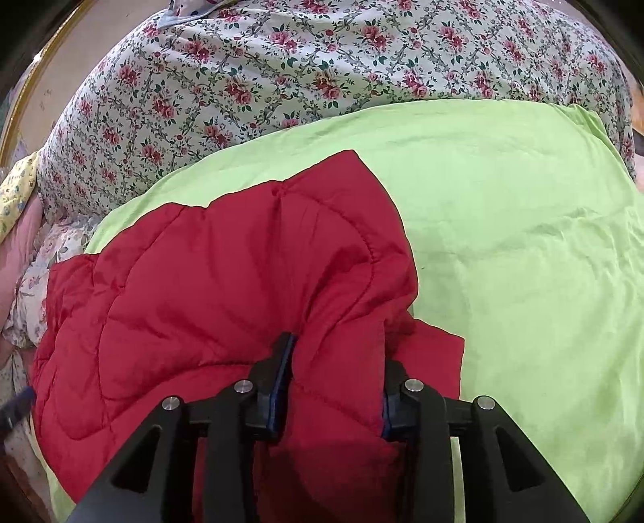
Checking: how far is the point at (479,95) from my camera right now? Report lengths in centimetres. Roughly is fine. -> 29 centimetres
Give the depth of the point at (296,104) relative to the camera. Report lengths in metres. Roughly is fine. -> 0.33 metres
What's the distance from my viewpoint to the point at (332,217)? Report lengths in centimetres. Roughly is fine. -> 12 centimetres
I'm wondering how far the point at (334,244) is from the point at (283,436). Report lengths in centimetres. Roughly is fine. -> 8 centimetres
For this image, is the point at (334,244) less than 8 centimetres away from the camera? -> no
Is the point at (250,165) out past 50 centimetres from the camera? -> no
